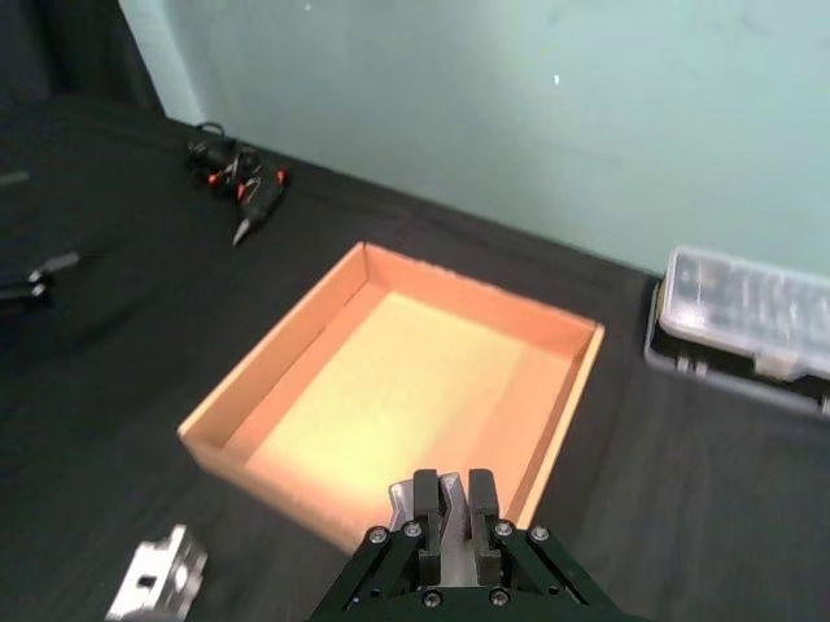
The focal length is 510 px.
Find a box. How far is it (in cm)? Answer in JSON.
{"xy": [407, 366], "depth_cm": 37.9}
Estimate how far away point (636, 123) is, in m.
0.641
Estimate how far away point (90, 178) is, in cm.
55.9
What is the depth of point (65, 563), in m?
0.282
